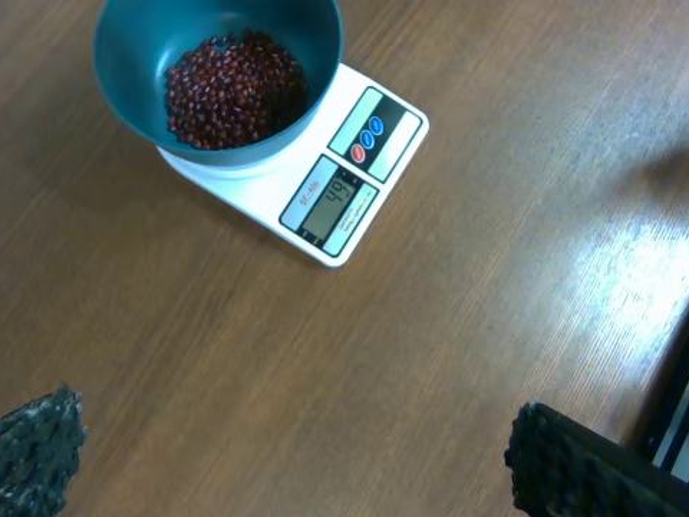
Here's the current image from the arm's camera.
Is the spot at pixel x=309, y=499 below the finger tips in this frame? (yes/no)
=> Yes.
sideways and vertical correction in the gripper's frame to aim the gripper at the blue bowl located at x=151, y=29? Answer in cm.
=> 12 centimeters left and 7 centimeters up.
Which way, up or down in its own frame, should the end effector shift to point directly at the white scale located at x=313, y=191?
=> Down.
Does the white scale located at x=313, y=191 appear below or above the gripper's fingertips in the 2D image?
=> Above.
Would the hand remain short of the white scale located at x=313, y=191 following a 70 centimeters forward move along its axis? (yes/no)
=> No.
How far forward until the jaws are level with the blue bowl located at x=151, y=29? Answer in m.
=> 0.33 meters.
